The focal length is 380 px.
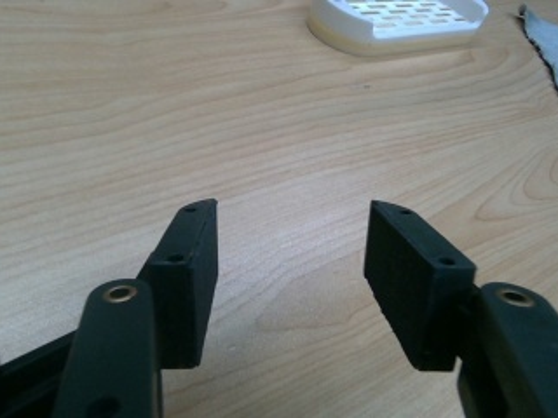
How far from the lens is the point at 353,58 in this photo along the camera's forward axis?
268mm

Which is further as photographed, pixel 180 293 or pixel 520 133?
pixel 520 133

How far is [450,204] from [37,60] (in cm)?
22.4

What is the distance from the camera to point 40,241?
5.04 inches

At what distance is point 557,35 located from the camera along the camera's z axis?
394 millimetres

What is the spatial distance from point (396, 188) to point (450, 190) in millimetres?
33

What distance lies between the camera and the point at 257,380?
4.72 inches

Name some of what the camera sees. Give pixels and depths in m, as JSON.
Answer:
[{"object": "rack", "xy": [396, 23], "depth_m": 0.294}]

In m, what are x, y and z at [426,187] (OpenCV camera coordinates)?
(0.076, -0.011, 0.200)

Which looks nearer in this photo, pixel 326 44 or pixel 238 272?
pixel 238 272

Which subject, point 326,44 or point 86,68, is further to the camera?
point 326,44

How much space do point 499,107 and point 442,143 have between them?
0.08 metres

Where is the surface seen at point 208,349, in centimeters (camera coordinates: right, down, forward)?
(-2.3, 4.6, 12.2)

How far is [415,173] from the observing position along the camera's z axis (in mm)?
206

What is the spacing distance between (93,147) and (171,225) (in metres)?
0.10

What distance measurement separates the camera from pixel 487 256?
0.18 metres

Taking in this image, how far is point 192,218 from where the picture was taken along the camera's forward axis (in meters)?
0.09

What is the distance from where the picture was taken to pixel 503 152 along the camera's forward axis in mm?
240
